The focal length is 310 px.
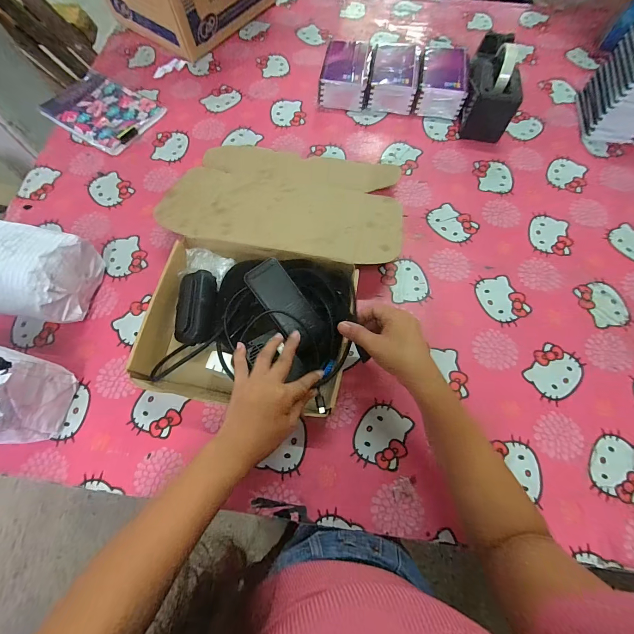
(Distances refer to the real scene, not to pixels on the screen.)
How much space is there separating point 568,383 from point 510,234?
0.263 metres

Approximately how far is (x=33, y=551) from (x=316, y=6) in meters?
1.917

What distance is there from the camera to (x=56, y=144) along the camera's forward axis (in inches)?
25.08

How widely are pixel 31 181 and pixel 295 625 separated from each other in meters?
0.808

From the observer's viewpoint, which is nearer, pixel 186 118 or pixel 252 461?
pixel 252 461

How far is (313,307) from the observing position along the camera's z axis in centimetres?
44.3

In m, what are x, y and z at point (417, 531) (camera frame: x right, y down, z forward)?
(0.127, 0.271, 0.398)

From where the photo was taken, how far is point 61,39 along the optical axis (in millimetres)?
1257

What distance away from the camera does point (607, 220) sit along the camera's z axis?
0.564 m

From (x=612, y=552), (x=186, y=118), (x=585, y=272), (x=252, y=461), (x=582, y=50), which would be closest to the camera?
(x=252, y=461)

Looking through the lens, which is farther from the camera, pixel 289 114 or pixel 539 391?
pixel 289 114

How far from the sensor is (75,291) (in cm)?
46.9

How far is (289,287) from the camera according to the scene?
448mm

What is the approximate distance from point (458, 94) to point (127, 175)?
659mm

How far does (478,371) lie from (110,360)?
556mm

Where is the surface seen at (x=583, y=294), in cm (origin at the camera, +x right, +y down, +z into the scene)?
(43.8, -3.7, 51.7)

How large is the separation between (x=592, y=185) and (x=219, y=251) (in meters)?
0.696

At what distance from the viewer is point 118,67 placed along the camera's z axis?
0.697m

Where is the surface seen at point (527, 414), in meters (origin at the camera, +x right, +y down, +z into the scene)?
(0.301, 0.140, 0.450)

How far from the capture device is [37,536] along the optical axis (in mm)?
1126

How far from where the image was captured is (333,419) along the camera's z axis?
44.6 cm

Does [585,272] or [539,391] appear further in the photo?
[585,272]

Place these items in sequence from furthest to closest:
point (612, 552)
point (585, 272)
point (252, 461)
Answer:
point (585, 272), point (612, 552), point (252, 461)
